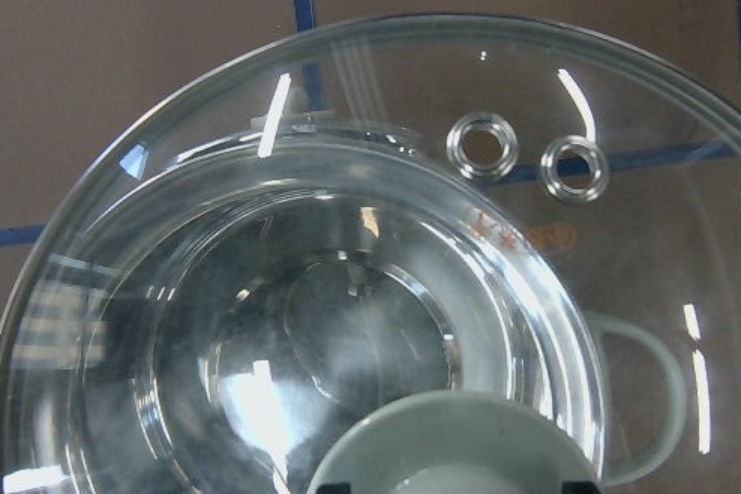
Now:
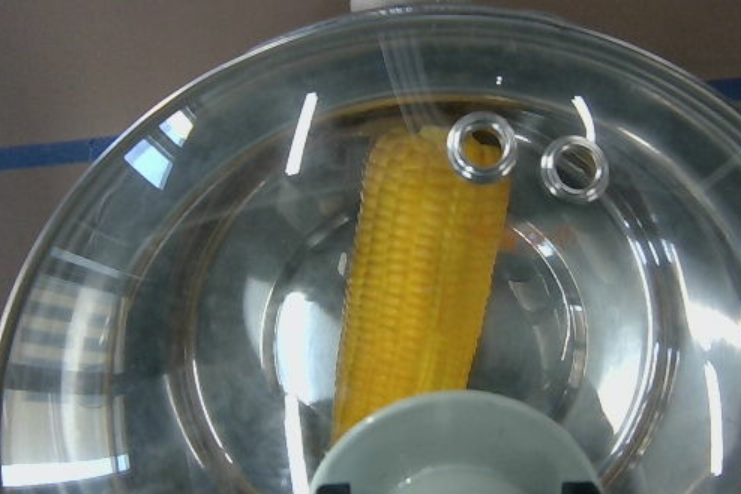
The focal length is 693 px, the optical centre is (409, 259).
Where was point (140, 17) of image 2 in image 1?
[121, 127]
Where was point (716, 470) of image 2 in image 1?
hidden
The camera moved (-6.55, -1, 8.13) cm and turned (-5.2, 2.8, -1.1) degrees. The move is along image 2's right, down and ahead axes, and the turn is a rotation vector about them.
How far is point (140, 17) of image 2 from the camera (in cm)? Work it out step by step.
Same point in image 1: (121, 127)
Lens distortion: small
With the camera's turn undone = (121, 127) rotated by (5.2, -2.8, 1.1) degrees = (77, 51)
Disparity in x = 77 - 140 = -63 px
Pixels from centre = 77 - 409 = -332 px
Depth = (focal length * move right - pixels from centre * move ahead) / disparity = (693 * (-6.55) - (-332) * 8.13) / (-63) = (-4539.15 - (-2699.16)) / (-63) = -1839.99 / (-63) = 29.2 cm
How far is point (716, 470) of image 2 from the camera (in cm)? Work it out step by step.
Same point in image 1: hidden, so can't triangulate
Depth by eye: about 23.5 cm
